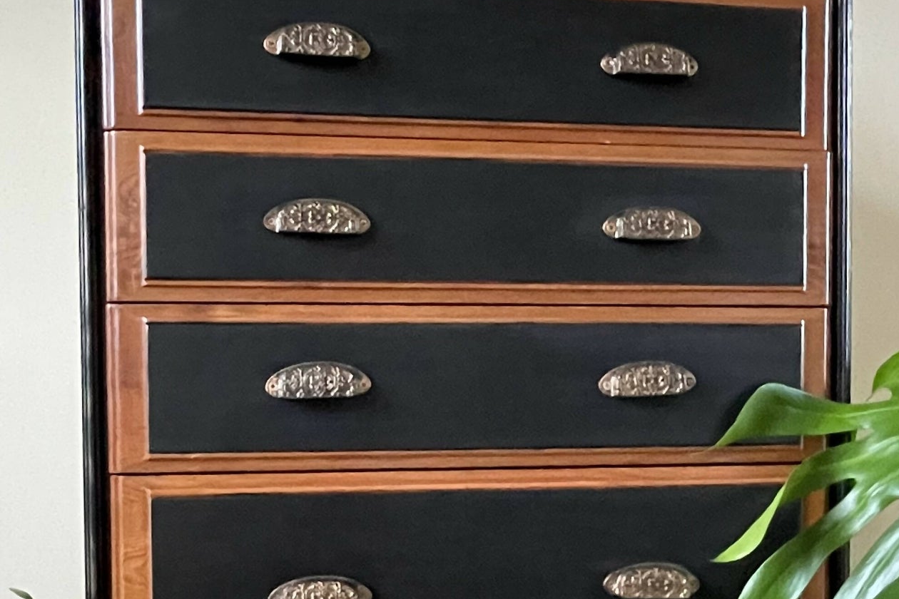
<question>what's the real distance the chest of drawers at x=447, y=490 to the top drawer at x=455, y=48
Answer in m. Round it. Return JSON.</question>
<answer>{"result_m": 0.4}</answer>
